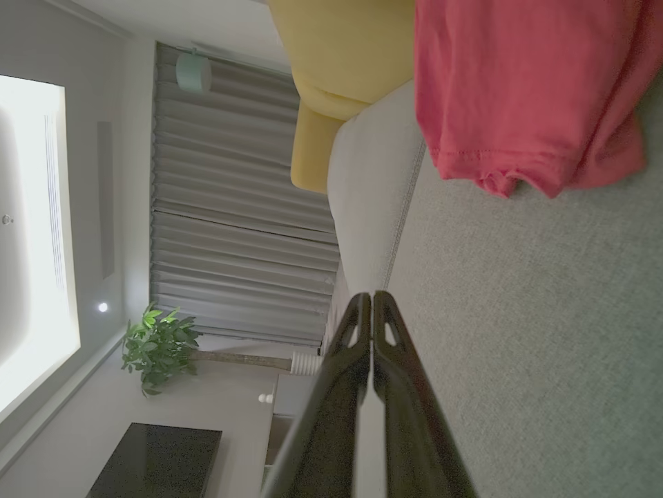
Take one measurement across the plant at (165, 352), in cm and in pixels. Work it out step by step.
True size ≈ 65.9 cm
Endpoints: (139, 322), (185, 374)
Size in pixels = √((185 − 139)² + (374 − 322)²) = 69 px
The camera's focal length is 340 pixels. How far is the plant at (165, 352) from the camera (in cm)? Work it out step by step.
Depth = focal length × true size ÷ size in pixels = 340 × 65.9 ÷ 69 = 324.7 cm
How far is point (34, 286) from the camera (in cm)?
245.4
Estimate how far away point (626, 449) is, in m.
0.119
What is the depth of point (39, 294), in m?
2.500
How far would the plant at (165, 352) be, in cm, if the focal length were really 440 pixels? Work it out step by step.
Depth = focal length × true size ÷ size in pixels = 440 × 65.9 ÷ 69 = 420.2 cm
